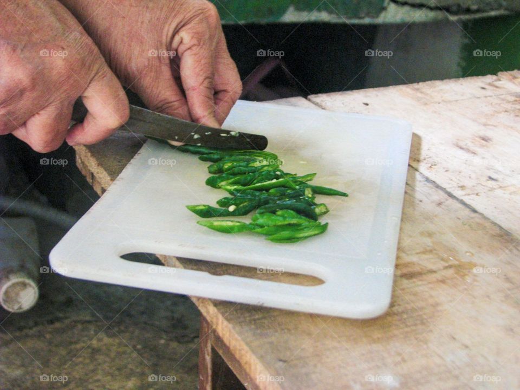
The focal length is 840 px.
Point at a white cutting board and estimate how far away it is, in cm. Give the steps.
Position in the image: (321, 255)
Endpoints: (53, 250), (402, 199)
Apparent size = √((402 - 53)² + (250 - 199)²) = 353 px
Real size ≈ 21.9 cm
Depth = focal length × real size / apparent size = 840 × 21.9 / 353 = 52.1 cm
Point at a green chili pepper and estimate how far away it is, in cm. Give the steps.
Position in the image: (223, 211)
Endpoints: (188, 209), (257, 206)
Apparent size = √((257 - 188)² + (209 - 206)²) = 69 px
Real size ≈ 4.3 cm
Depth = focal length × real size / apparent size = 840 × 4.3 / 69 = 52.3 cm
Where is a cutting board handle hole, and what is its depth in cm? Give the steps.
Position in the image: (226, 268)
Endpoints: (122, 255), (324, 281)
Apparent size = √((324 - 122)² + (281 - 255)²) = 204 px
Real size ≈ 11.7 cm
Depth = focal length × real size / apparent size = 840 × 11.7 / 204 = 48.2 cm
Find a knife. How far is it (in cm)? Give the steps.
Position in the image: (181, 130)
Endpoints: (73, 109), (265, 146)
Apparent size = √((265 - 73)² + (146 - 109)²) = 196 px
Real size ≈ 13.6 cm
Depth = focal length × real size / apparent size = 840 × 13.6 / 196 = 58.3 cm
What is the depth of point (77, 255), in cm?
48.5
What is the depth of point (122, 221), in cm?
51.7
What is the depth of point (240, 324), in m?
0.44
